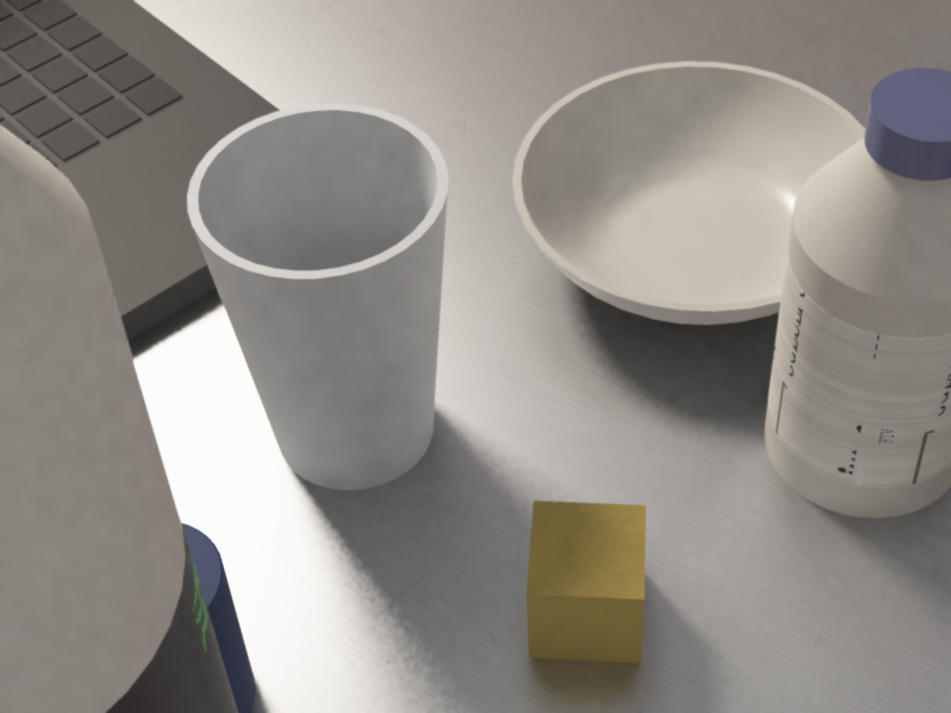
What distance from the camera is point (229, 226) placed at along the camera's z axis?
48.5 centimetres

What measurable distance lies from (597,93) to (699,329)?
10.0 cm

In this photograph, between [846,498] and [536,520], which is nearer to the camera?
[536,520]

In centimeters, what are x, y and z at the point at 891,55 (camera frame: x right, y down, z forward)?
(16.5, -12.0, 65.6)

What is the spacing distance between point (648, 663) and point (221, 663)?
0.531 feet

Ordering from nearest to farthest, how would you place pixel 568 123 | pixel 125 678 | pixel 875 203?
pixel 125 678 < pixel 875 203 < pixel 568 123

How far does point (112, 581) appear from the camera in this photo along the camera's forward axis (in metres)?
0.279

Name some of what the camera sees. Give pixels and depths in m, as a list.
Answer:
- bowl [678,185]: 0.605 m

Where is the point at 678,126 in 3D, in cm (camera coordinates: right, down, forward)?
(7.5, -8.5, 61.0)

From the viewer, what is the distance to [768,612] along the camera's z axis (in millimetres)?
484

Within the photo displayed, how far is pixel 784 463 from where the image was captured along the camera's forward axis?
51.2cm

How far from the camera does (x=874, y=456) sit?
48.3 centimetres

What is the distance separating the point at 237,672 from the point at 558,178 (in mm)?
225

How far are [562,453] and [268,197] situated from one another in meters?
0.123

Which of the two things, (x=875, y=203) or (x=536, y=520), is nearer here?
(x=875, y=203)

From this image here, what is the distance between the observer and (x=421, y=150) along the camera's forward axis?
473 mm

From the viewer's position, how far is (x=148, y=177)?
60.9 cm

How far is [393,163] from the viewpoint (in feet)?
1.602
